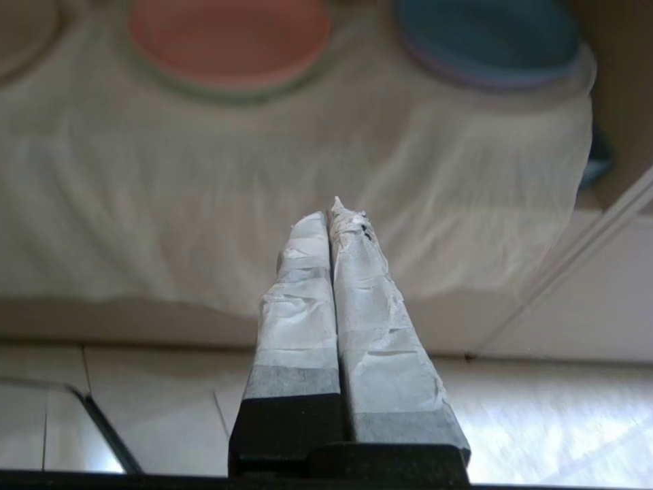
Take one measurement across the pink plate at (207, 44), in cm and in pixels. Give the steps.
Physical span ~ 17.5 cm
Opposite edges: (137, 44), (326, 44)
Span in pixels = 326 - 137 = 189 px
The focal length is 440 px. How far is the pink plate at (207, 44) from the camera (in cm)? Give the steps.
Depth = focal length * physical span / span in pixels = 440 * 17.5 / 189 = 40.7 cm
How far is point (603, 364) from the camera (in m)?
0.812
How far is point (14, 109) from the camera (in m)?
0.376
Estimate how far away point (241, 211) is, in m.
0.429
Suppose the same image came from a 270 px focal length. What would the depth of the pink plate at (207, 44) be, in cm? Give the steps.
Depth = focal length * physical span / span in pixels = 270 * 17.5 / 189 = 25.0 cm
